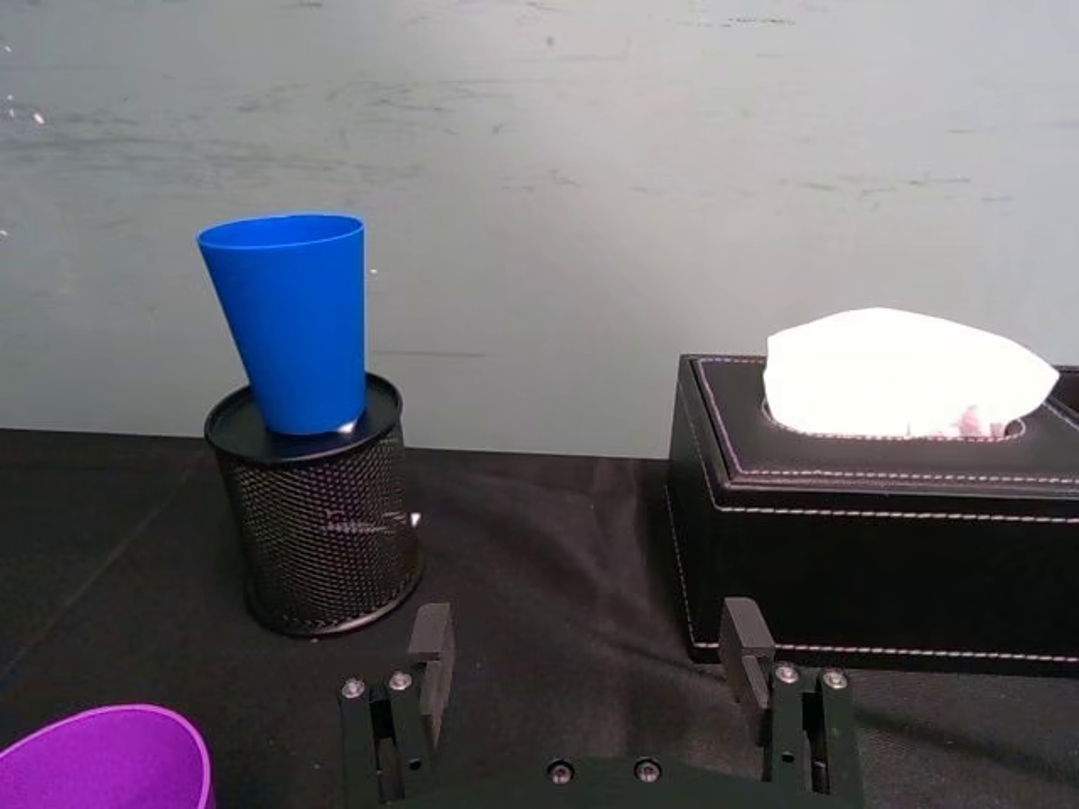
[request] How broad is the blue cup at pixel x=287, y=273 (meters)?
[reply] 0.050 m
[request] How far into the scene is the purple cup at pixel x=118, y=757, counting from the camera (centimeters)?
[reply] 18.3 cm
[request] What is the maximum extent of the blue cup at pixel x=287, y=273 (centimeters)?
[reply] 9.2 cm
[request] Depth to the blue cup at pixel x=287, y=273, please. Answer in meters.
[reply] 0.238 m
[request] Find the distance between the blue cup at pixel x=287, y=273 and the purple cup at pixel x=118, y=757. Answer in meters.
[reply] 0.158 m
